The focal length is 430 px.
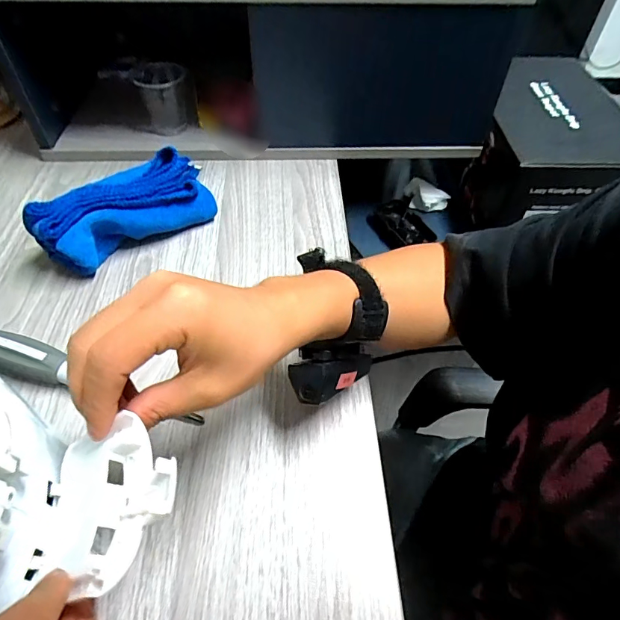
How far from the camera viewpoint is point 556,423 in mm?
263

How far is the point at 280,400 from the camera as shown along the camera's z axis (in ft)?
1.192

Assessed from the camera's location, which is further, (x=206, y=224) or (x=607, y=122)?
(x=607, y=122)

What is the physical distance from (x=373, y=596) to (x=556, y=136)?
56.4 cm

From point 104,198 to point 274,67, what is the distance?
0.913 feet

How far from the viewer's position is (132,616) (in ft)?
0.898

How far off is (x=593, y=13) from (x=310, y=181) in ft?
6.501

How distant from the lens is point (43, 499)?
20.9cm

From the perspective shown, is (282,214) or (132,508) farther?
(282,214)

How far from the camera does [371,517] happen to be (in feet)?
1.035

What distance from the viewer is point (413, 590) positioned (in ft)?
1.345

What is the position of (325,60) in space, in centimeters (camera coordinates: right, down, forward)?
(1.9, -30.7, 53.3)

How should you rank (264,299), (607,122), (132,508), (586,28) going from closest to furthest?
(132,508) < (264,299) < (607,122) < (586,28)

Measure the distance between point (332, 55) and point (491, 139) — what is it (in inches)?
9.49

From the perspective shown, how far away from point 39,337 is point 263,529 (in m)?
0.274

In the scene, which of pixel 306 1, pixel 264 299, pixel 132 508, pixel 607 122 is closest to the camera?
pixel 132 508

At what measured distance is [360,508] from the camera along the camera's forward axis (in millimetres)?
319

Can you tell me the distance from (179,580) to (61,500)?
0.120 m

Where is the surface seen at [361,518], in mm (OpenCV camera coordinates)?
(37, 151, 315)

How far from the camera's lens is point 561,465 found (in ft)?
0.791

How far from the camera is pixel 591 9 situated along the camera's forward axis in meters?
1.752

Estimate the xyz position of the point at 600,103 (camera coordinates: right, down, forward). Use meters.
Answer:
(0.400, -0.284, 0.597)

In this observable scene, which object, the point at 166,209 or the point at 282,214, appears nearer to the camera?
the point at 166,209
